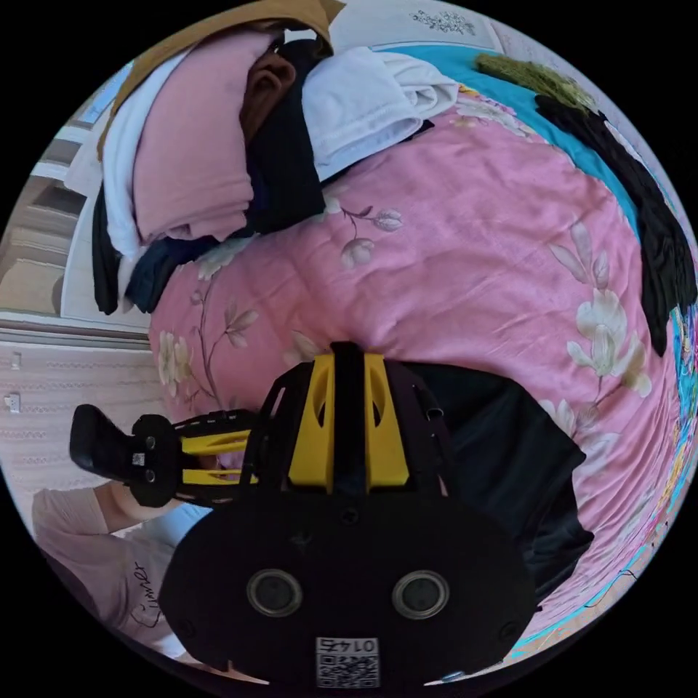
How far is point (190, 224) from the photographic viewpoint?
0.09 meters

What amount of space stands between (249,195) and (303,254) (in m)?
0.08

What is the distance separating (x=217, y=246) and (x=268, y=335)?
6.37 inches

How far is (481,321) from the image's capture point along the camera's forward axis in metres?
0.12

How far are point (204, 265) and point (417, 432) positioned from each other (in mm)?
295

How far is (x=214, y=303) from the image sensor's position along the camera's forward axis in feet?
0.64

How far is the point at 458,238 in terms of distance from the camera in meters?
0.12

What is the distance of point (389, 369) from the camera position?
0.10m

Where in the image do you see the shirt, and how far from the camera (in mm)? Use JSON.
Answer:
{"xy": [509, 451], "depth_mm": 112}

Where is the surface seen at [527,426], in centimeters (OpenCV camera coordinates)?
(12.6, 5.0, 10.8)

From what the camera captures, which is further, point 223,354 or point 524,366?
point 223,354

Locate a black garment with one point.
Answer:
(654,218)

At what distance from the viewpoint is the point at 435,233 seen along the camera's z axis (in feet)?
0.42

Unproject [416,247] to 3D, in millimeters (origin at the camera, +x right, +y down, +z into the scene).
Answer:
(48, -81, 134)

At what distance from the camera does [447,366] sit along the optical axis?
0.13 metres

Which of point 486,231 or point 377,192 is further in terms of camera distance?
point 377,192

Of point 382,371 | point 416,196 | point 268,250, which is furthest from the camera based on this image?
point 268,250

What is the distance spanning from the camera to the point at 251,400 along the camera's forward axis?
0.17 metres

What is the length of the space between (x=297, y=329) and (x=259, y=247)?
0.11m
